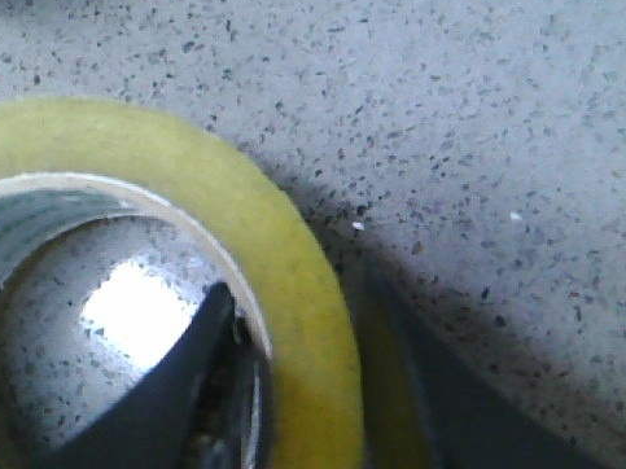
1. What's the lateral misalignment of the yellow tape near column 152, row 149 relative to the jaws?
Left 26 millimetres.
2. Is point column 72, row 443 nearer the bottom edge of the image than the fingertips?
Yes.
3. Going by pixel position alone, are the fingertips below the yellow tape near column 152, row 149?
Yes.
